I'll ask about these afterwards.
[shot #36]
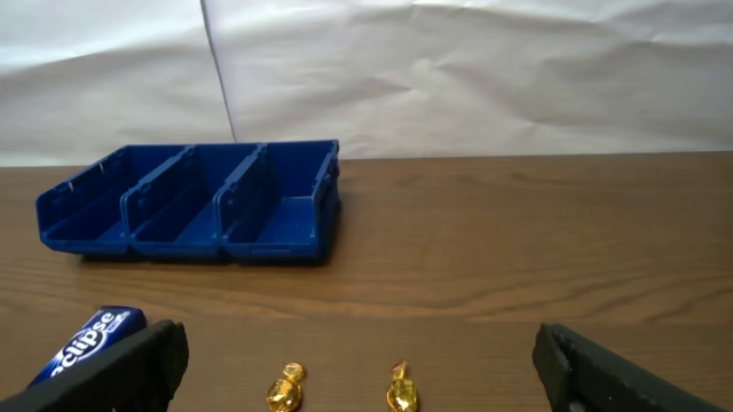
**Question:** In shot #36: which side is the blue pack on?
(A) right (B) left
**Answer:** B

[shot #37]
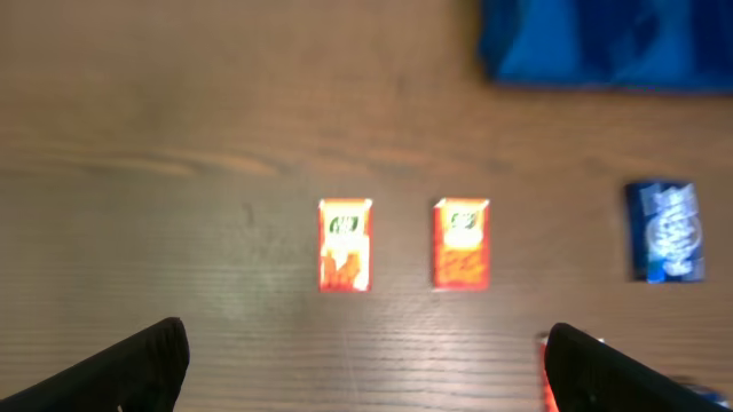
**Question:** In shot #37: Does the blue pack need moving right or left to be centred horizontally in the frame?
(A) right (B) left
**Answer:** B

